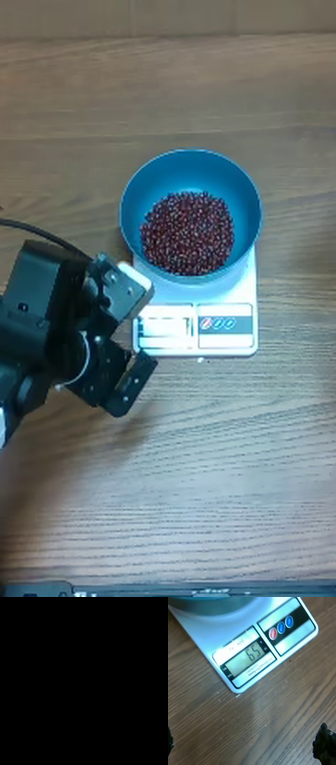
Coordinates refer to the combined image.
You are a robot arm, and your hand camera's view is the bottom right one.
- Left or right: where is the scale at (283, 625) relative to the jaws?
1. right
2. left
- 1.
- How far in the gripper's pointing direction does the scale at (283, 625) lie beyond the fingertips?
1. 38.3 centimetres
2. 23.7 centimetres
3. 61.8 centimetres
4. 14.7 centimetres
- 4.
